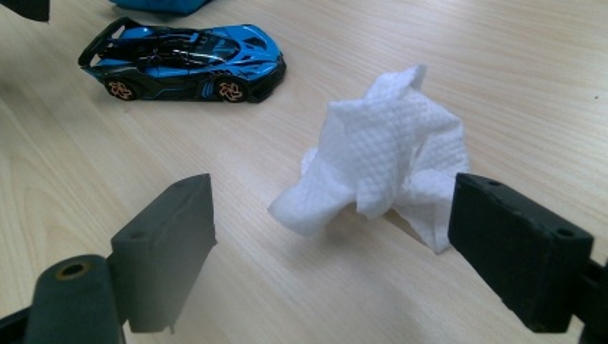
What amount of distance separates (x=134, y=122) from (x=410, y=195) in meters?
0.202

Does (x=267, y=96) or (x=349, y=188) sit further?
(x=267, y=96)

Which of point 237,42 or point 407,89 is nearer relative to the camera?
point 407,89

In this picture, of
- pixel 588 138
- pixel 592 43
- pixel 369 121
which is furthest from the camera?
pixel 592 43

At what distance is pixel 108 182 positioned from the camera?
19.8 cm

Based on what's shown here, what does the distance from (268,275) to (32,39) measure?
37.4 cm

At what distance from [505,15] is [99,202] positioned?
344mm

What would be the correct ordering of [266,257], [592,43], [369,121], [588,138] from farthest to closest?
[592,43] > [588,138] > [266,257] > [369,121]

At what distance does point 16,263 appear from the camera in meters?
0.170

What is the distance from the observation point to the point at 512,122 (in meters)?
0.194

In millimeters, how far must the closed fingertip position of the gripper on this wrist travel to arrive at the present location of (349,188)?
26

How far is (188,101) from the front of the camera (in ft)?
0.784

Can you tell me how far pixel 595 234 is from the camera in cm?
14.8

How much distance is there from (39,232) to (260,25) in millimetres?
239

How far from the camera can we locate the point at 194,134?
217 millimetres

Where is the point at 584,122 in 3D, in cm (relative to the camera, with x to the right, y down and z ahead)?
(17.1, -3.0, 18.9)

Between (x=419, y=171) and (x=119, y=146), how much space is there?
0.646 feet

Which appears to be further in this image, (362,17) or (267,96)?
(362,17)

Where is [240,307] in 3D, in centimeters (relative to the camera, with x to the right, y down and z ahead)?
(-2.9, 6.3, 14.5)

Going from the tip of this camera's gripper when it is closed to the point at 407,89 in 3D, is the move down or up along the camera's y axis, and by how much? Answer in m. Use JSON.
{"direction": "up", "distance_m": 0.048}

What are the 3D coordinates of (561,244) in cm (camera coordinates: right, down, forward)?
(5.2, 1.5, 6.2)

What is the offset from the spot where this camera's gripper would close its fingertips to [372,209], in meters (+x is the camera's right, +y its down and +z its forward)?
(0.019, 0.009, 0.013)

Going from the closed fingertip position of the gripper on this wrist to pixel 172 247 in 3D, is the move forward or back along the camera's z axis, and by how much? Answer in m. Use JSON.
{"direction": "back", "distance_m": 0.042}

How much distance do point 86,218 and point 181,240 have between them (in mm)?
147

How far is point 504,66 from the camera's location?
0.744ft

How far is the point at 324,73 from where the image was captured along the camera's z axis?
24.2 centimetres

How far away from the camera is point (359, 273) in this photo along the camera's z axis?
148 mm
